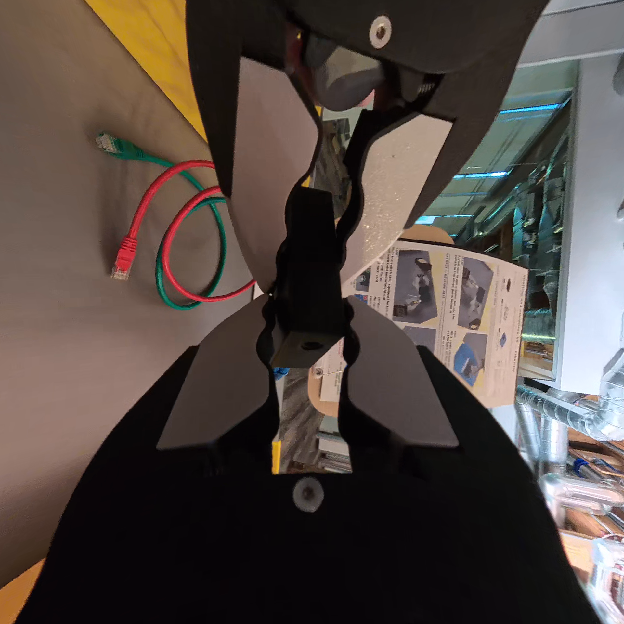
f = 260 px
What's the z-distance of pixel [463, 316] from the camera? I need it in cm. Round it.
47

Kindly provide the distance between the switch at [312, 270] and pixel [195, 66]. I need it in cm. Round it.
7

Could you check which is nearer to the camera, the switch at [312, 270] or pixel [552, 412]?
switch at [312, 270]

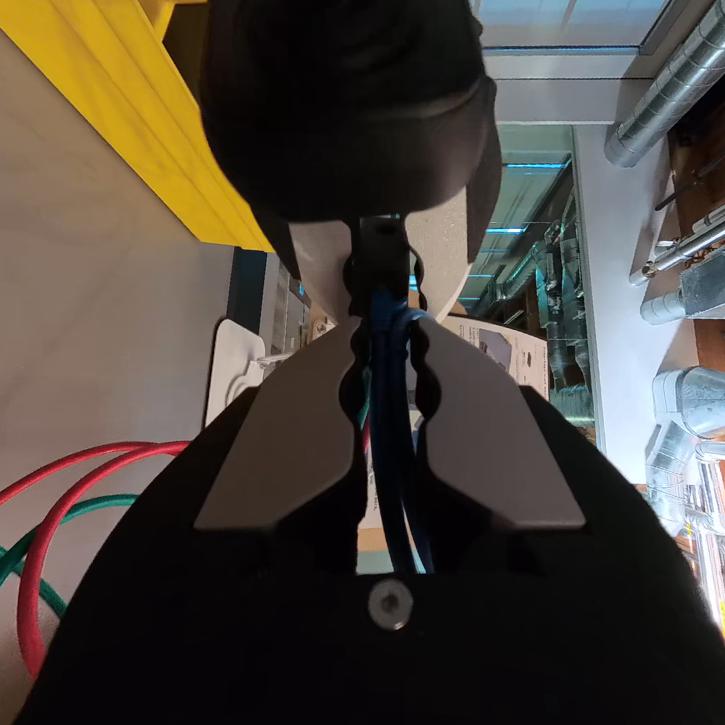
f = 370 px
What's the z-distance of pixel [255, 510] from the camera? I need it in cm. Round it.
7

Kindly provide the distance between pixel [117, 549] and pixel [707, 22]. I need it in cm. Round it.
334

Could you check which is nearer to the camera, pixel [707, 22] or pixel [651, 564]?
pixel [651, 564]

